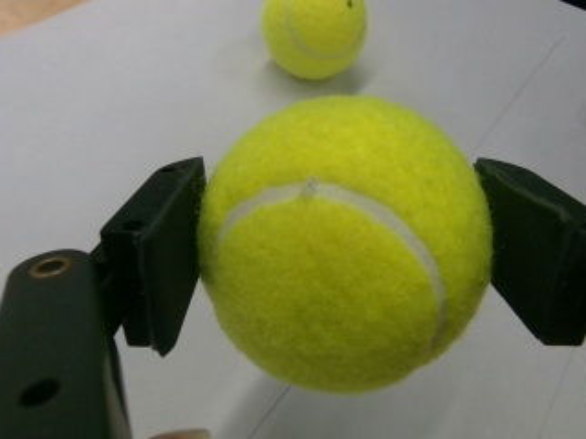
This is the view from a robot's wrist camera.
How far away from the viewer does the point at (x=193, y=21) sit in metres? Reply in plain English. Roughly 0.308m.
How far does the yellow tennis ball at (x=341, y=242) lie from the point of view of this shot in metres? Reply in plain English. It's about 0.076m away.
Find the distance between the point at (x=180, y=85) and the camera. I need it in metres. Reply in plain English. The depth is 0.267m.
